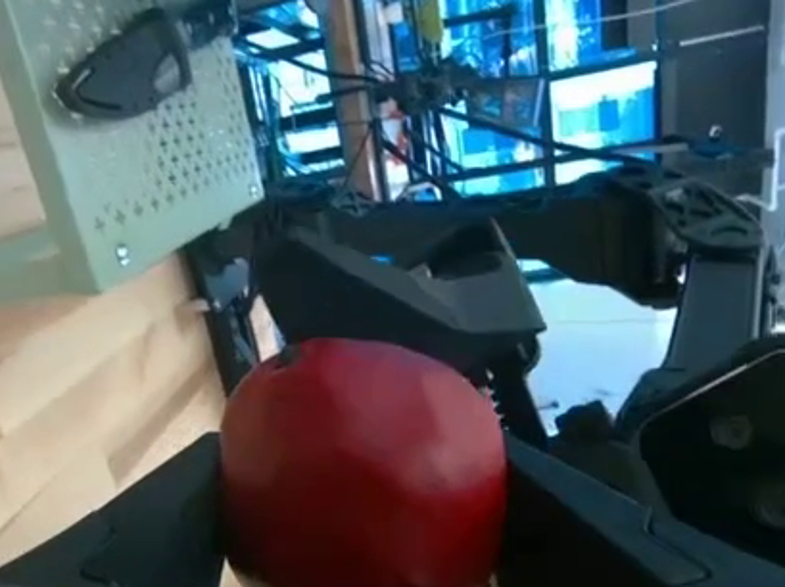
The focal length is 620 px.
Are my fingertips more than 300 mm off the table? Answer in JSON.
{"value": false}
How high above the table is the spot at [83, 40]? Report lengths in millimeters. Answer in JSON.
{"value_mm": 137}
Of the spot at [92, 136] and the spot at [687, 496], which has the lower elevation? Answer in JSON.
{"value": "spot at [92, 136]"}
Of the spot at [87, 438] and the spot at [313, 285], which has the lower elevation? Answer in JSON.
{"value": "spot at [87, 438]"}
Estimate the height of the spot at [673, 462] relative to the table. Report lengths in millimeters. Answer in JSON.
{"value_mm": 311}
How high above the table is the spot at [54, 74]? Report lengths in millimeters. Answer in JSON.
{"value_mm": 136}
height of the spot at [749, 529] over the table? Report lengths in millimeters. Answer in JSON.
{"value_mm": 322}
